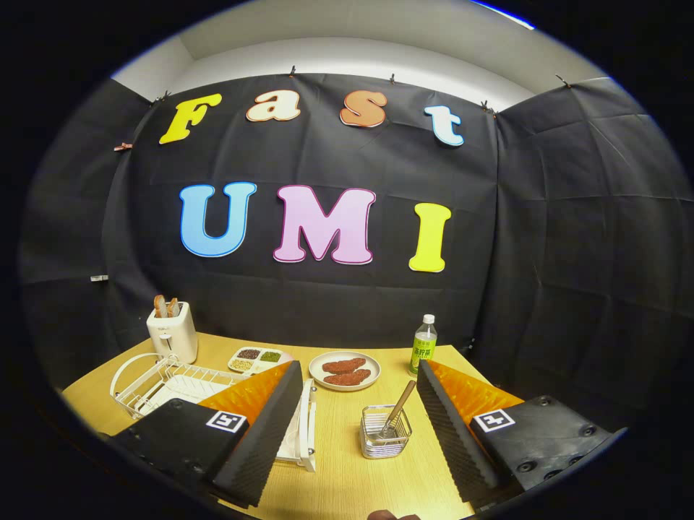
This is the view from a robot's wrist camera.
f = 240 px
Question: Which of point x=363, y=354 and point x=457, y=406 is at the front, depth-wise?
Answer: Point x=457, y=406.

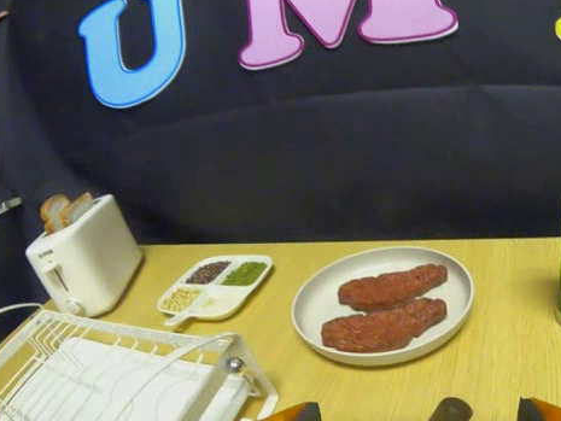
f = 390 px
Question: Which of point x=321, y=327 and point x=270, y=23 is at the front, depth-wise?
Answer: Point x=321, y=327.

